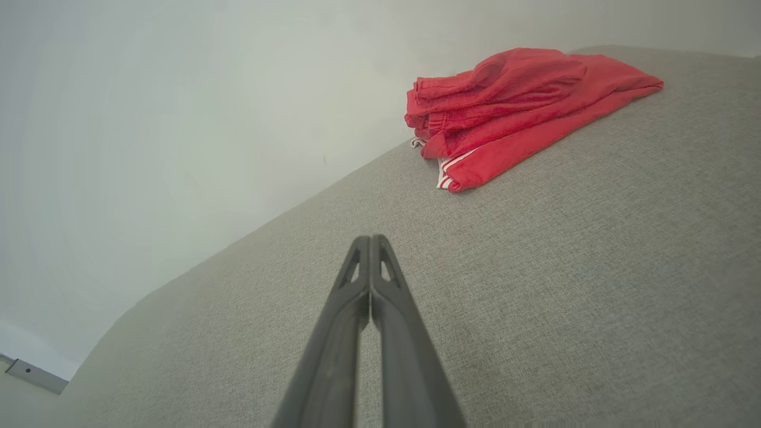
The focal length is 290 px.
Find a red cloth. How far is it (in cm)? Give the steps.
Pixel: (500, 109)
Endpoints: (506, 51), (554, 141)
Apparent size = sqrt((554 - 506)**2 + (141 - 51)**2) = 102 px
Physical size ~ 9.4 cm
Distance = focal length * physical size / apparent size = 290 * 9.4 / 102 = 26.7 cm
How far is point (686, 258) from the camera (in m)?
0.149
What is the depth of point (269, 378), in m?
0.229
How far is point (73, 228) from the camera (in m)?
0.656
